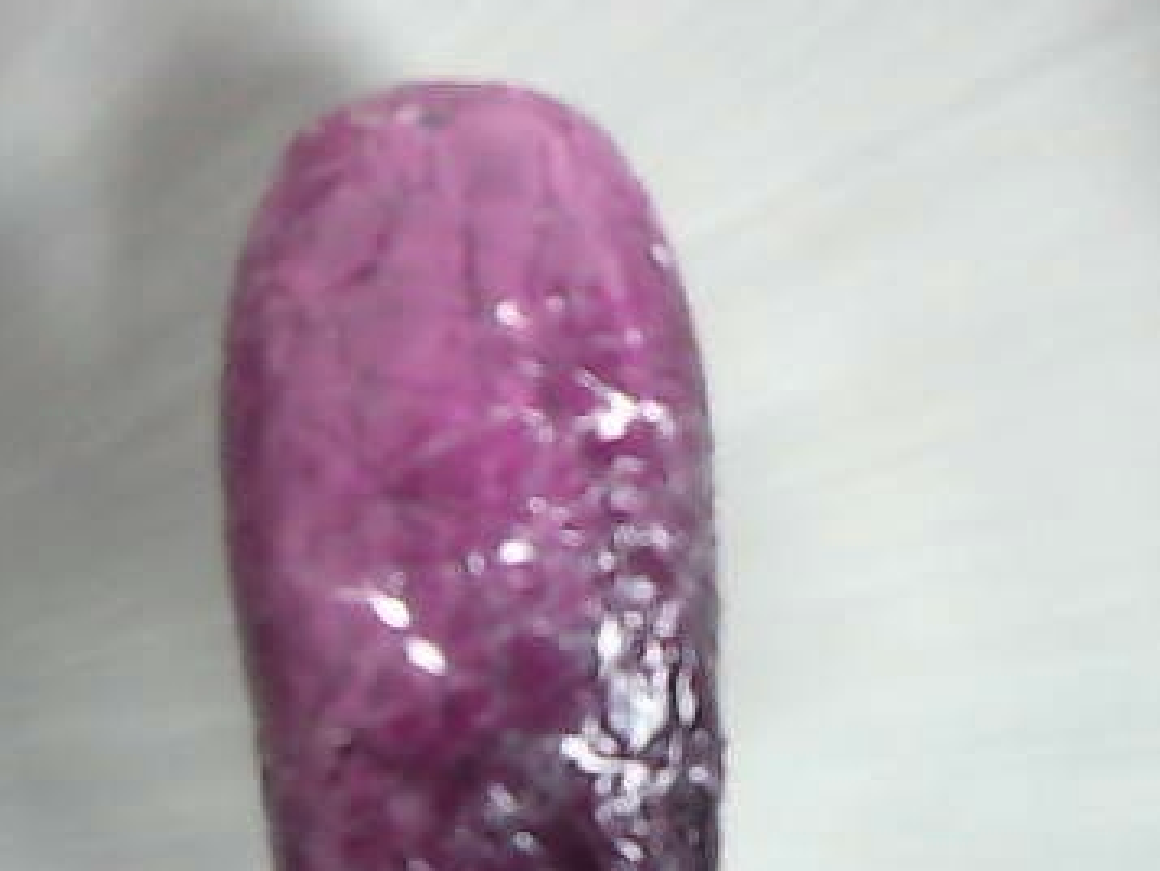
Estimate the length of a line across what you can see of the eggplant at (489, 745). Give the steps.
Actual size ~ 3.0 cm
Edge pixels: (262, 755), (720, 736)
Size in the image = sqrt((720 - 262)**2 + (755 - 736)**2) = 458 px
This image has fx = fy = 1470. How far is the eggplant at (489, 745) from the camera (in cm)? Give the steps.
Distance = focal length * actual size / size in the image = 1470 * 3.0 / 458 = 9.6 cm
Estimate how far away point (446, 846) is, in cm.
9.0
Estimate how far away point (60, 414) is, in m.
0.175
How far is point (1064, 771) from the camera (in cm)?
20.3
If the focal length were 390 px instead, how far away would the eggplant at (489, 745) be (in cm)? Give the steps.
Distance = focal length * actual size / size in the image = 390 * 3.0 / 458 = 2.6 cm
